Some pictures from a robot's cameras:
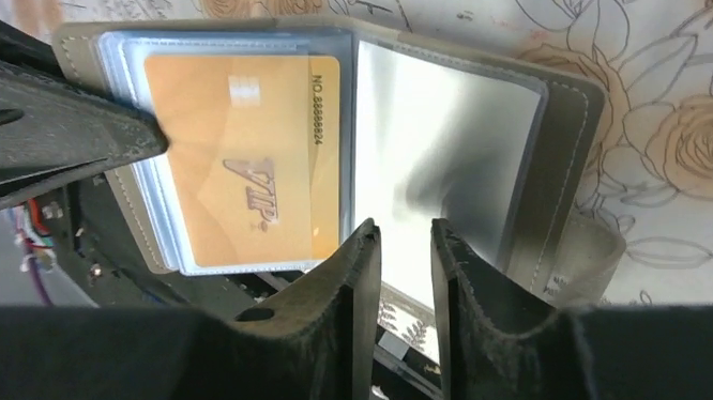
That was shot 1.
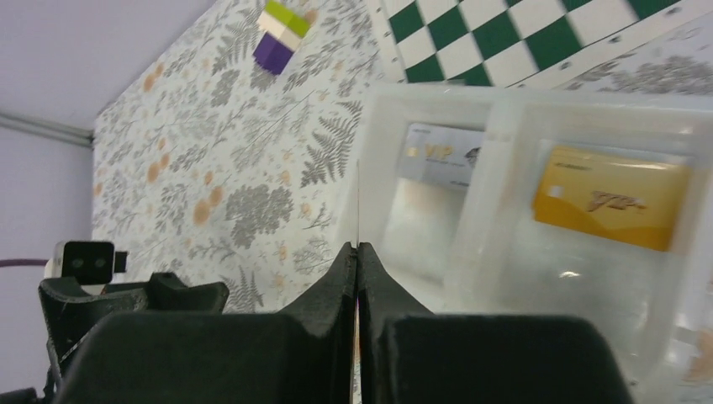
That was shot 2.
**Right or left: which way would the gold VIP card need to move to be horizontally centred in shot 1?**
right

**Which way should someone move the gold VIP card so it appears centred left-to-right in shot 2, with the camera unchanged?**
left

